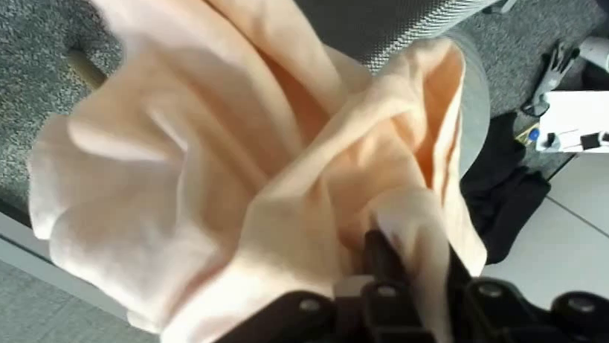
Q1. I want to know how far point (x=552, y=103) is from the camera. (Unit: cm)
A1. Its depth is about 161.0 centimeters.

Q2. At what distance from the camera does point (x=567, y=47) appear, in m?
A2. 1.523 meters from the camera.

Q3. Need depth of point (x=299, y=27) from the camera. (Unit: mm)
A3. Close to 185 millimeters.

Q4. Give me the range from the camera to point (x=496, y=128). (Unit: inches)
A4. About 61.8 inches.

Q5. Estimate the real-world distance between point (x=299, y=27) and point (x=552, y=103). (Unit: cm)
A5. My estimate is 160.9 centimeters.

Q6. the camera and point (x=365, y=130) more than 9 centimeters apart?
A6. Yes

